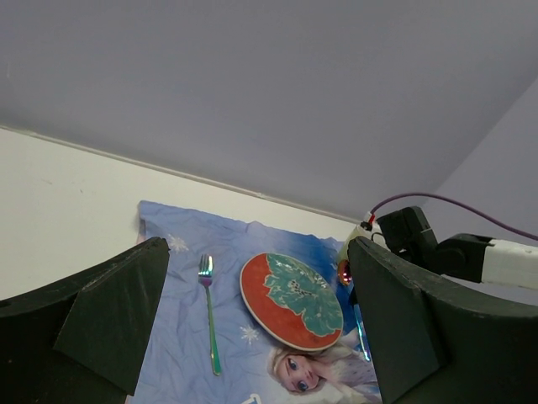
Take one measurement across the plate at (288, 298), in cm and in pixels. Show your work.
Physical size ≈ 21.2 cm
Opposite edges: (248, 261), (335, 341)
Size in the image = √((335 − 248)² + (341 − 261)²) = 118 px
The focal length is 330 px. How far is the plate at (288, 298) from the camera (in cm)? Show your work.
Depth = focal length × physical size ÷ size in the image = 330 × 21.2 ÷ 118 = 59.3 cm
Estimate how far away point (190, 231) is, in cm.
63.8
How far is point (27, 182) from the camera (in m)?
0.558
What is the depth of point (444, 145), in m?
0.952
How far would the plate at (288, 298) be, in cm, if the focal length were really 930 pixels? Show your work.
Depth = focal length × physical size ÷ size in the image = 930 × 21.2 ÷ 118 = 167.1 cm
